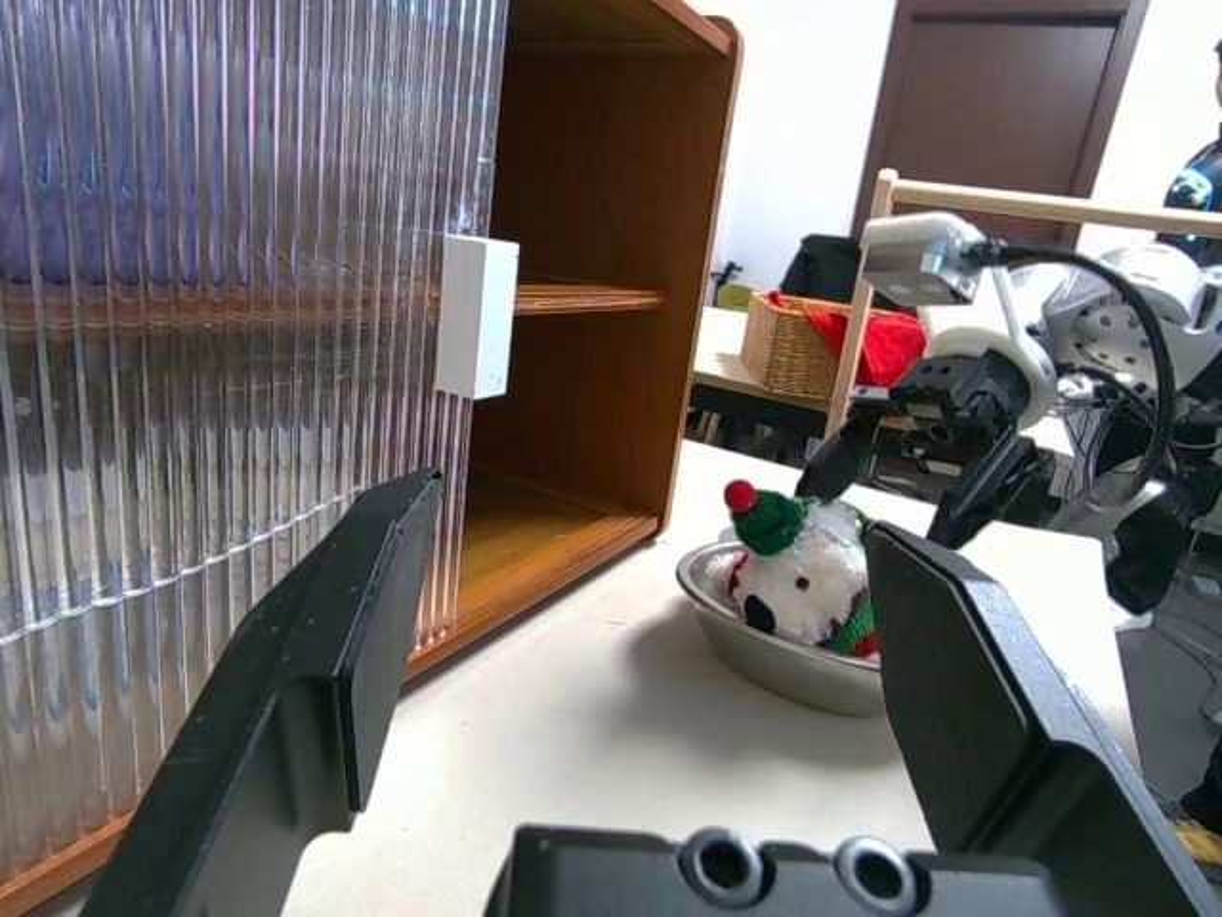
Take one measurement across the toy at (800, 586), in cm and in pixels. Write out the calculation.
True span ≈ 6.8 cm
Endpoints: (795, 499), (804, 644)
Span in the image = √((804 - 795)² + (644 - 499)²) = 145 px
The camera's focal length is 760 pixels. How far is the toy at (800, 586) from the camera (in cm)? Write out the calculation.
Distance from the camera = focal length × true span / span in the image = 760 × 6.8 / 145 = 35.6 cm
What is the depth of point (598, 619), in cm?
42.0
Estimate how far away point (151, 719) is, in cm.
21.9
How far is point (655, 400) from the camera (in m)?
0.498
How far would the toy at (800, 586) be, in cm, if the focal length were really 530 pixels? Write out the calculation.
Distance from the camera = focal length × true span / span in the image = 530 × 6.8 / 145 = 24.9 cm
